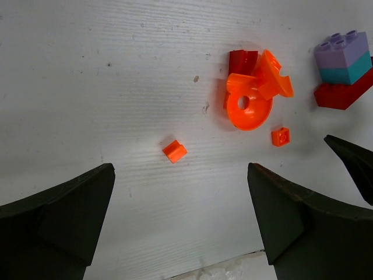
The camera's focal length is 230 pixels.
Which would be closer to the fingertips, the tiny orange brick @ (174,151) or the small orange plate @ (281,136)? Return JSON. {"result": "tiny orange brick"}
